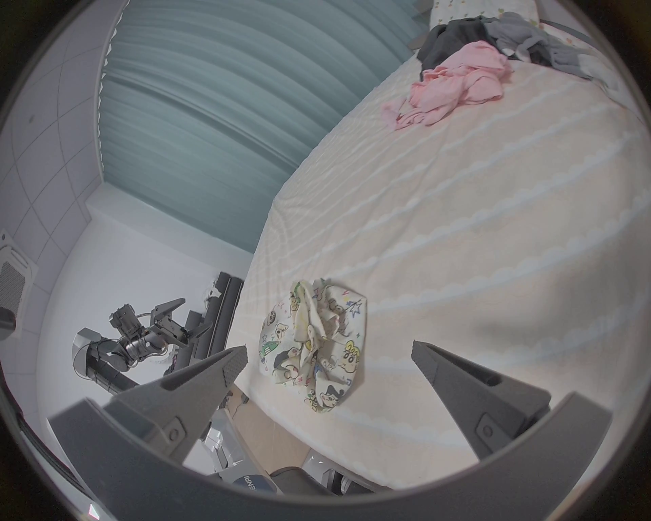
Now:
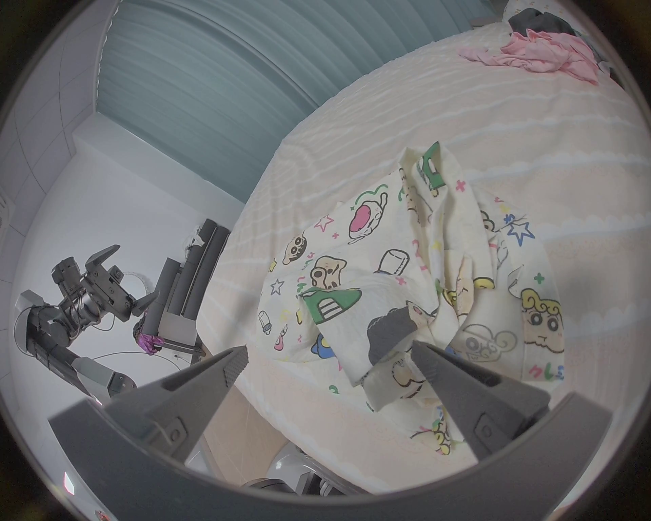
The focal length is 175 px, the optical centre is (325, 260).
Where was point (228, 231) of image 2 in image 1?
[240, 282]
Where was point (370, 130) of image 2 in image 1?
[316, 218]
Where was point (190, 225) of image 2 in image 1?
[206, 279]
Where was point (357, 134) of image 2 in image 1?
[310, 220]
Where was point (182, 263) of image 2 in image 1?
[203, 313]
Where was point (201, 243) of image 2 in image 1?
[219, 294]
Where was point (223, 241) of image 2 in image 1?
[238, 290]
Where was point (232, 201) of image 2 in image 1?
[242, 254]
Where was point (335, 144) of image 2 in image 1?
[299, 225]
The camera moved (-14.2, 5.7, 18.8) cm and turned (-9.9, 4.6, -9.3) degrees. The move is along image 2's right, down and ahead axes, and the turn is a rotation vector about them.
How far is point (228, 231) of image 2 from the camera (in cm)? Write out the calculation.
Same point in image 1: (240, 282)
Lens distortion: too large to triangulate
Depth ≈ 208.9 cm
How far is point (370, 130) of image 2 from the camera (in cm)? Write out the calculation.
Same point in image 1: (316, 218)
Lens distortion: too large to triangulate
Depth ≈ 33.1 cm
